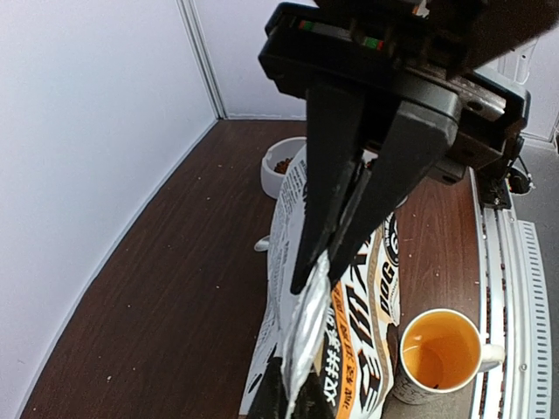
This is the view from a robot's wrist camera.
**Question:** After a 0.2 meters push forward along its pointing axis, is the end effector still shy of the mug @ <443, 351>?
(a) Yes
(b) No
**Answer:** (b)

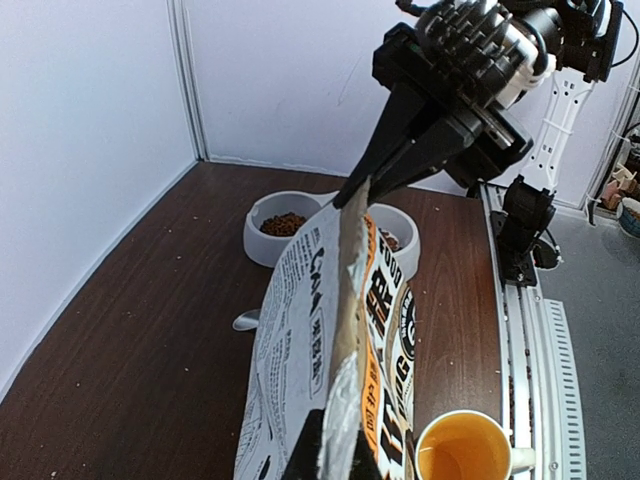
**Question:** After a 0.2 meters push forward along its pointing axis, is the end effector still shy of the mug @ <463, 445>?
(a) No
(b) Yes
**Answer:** (a)

